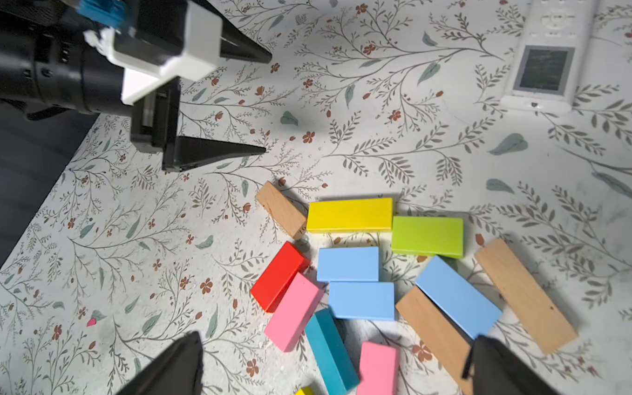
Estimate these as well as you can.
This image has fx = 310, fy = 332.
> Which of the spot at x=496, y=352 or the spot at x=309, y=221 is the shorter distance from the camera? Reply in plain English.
Weighing the spot at x=496, y=352 against the spot at x=309, y=221 for camera distance, the nearer is the spot at x=496, y=352.
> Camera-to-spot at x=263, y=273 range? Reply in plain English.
From the viewpoint of this photo, the spot at x=263, y=273 is 0.330 m away.
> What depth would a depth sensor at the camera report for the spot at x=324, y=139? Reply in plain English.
The camera sees the spot at x=324, y=139 at a depth of 0.373 m.
